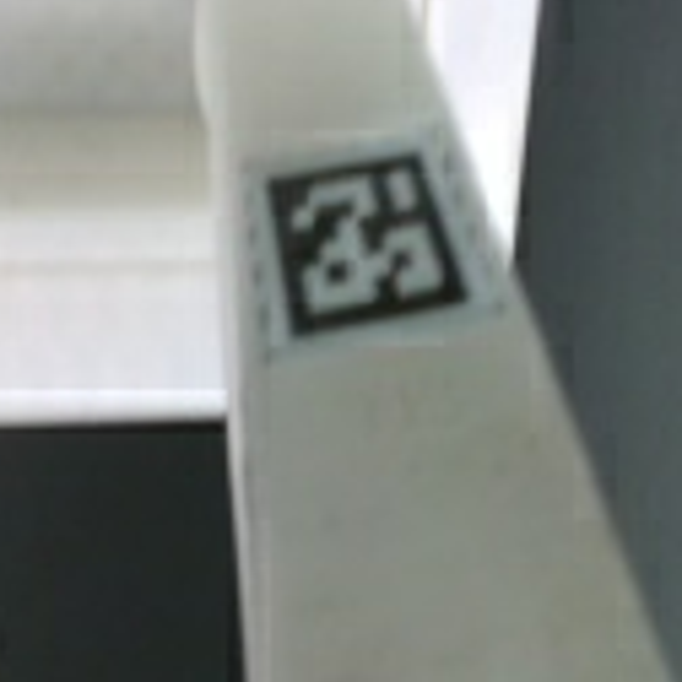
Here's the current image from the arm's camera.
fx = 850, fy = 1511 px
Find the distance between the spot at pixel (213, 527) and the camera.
Estimated at 0.227 m.
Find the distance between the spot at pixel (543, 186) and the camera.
Estimated at 0.203 m.
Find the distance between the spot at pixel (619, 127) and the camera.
Estimated at 0.200 m.
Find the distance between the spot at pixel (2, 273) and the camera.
Estimated at 0.167 m.
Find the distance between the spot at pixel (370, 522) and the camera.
Estimated at 0.078 m.
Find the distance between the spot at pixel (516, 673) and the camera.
Estimated at 0.070 m.
